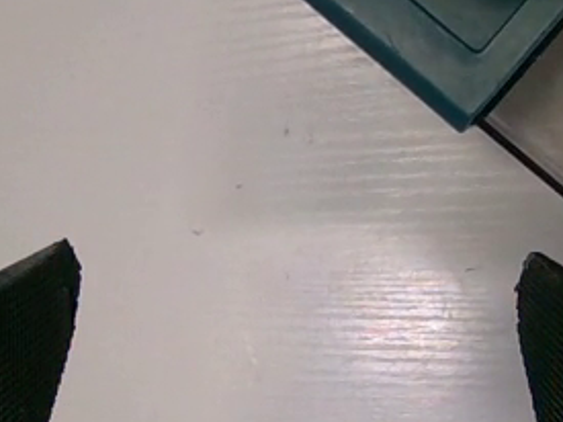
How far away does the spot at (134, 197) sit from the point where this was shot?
29.0 centimetres
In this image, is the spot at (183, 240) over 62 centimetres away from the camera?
no
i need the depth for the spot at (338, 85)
26.2 centimetres
